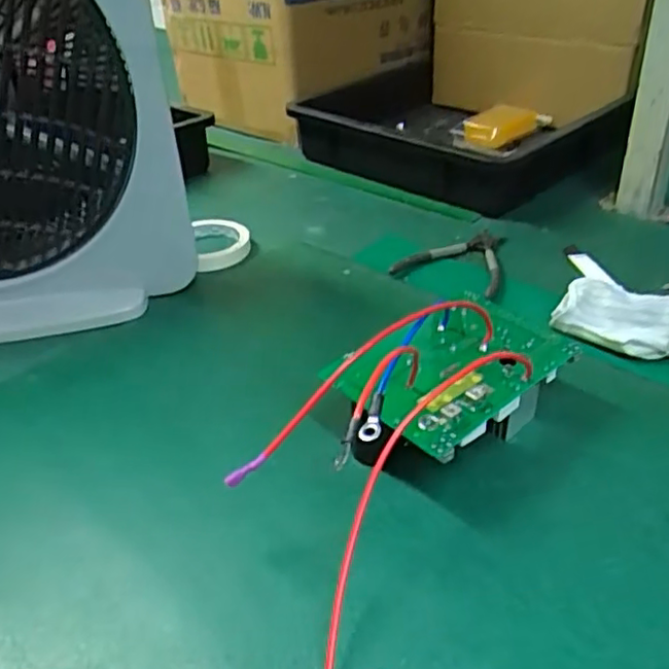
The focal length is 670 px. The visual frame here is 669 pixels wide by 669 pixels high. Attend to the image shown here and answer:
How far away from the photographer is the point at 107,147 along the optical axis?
1.883 ft

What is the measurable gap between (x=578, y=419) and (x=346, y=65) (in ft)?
2.396

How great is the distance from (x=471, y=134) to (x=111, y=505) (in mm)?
739

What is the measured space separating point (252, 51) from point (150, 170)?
16.33 inches

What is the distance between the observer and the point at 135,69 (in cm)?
55.1

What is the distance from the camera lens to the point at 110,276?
0.640 meters

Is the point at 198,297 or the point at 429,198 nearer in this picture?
the point at 198,297

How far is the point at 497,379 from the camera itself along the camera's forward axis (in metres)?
0.458

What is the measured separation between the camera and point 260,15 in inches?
35.47

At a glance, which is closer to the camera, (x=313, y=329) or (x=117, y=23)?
(x=117, y=23)

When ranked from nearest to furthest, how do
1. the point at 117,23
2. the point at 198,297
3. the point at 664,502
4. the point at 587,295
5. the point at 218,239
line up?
the point at 664,502 < the point at 117,23 < the point at 587,295 < the point at 198,297 < the point at 218,239

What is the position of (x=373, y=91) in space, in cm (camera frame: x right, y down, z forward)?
(5.9, -37.4, 103.3)

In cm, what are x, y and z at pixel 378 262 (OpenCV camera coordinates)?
(4.5, -7.3, 68.8)

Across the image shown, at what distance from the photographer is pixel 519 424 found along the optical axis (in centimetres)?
48.6

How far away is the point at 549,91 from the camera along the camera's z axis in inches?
38.85

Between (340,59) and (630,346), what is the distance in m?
0.668

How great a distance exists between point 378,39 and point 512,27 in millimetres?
200

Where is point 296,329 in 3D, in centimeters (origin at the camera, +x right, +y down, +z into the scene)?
(-3.4, -0.4, 60.3)

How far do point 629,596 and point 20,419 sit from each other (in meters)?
0.433

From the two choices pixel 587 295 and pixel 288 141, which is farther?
pixel 288 141

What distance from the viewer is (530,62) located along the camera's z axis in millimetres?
969

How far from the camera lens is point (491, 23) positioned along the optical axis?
1008mm

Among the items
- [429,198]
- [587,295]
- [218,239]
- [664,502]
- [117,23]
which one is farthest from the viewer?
[429,198]
